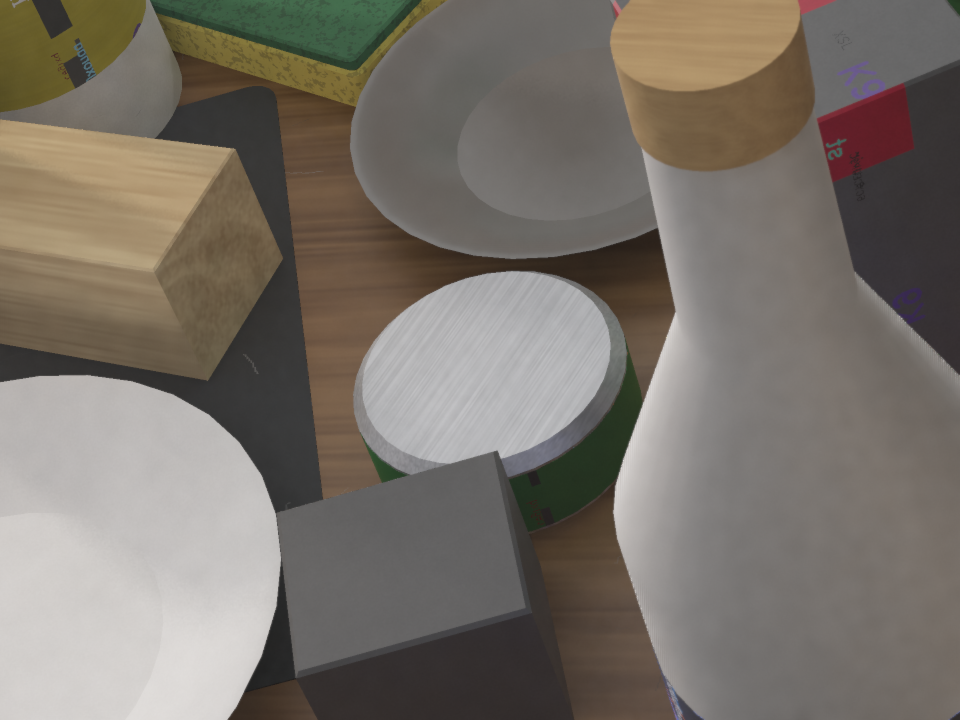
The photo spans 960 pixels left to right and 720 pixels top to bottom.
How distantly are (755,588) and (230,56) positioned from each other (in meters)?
0.505

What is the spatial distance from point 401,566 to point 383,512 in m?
0.021

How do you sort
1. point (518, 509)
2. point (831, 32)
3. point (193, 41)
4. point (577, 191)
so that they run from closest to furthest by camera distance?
point (831, 32) < point (518, 509) < point (577, 191) < point (193, 41)

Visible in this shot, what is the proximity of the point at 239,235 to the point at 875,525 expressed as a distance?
0.402 meters

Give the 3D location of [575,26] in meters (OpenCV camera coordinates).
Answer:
(0.034, -0.120, 0.838)

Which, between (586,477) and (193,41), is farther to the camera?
(193,41)

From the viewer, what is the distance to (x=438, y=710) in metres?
0.630

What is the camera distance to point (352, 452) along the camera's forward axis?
737mm

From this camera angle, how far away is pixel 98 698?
0.689 m

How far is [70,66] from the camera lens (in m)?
0.826

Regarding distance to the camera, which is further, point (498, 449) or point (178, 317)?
point (178, 317)

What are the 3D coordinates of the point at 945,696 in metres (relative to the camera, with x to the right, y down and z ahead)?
(0.088, 0.064, 0.439)

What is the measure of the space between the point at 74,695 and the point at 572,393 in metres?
0.173

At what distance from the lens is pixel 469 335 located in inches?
27.90

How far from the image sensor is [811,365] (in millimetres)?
398

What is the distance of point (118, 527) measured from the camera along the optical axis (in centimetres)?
73.2

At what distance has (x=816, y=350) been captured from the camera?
397 millimetres

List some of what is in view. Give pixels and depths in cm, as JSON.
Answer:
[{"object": "can", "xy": [504, 389], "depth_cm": 69.0}, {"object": "plate", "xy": [504, 132], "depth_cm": 81.6}]
